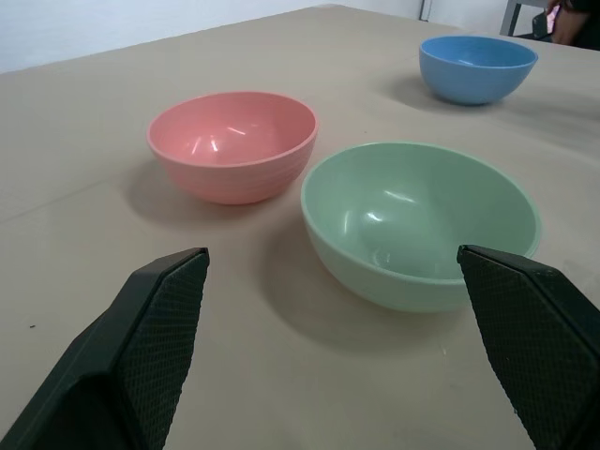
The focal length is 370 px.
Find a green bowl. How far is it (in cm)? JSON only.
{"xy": [421, 224], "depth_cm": 26.0}
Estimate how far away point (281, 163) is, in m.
0.251
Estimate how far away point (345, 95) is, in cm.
47.6
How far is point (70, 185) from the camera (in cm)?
32.3
